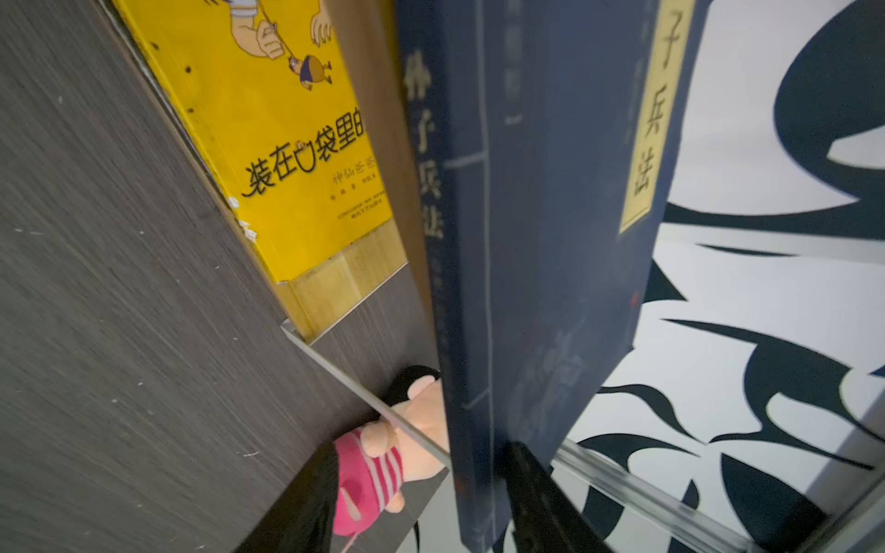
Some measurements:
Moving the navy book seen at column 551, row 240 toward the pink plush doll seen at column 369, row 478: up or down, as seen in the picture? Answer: down
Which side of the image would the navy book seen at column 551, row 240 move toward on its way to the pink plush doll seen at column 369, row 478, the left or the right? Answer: left
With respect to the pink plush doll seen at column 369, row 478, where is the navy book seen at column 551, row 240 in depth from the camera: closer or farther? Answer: closer
